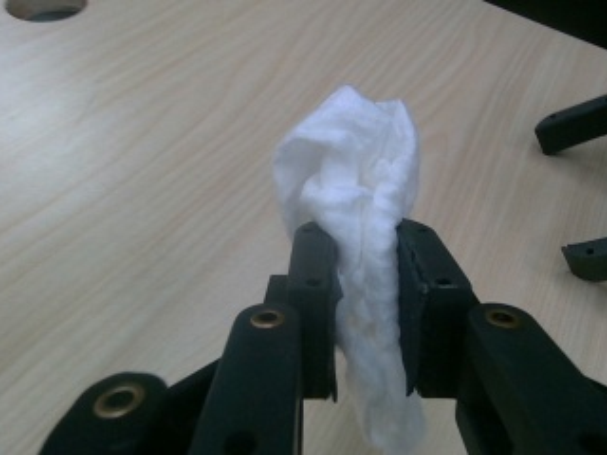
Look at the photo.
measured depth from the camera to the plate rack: Not in this picture
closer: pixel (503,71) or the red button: No red button in view
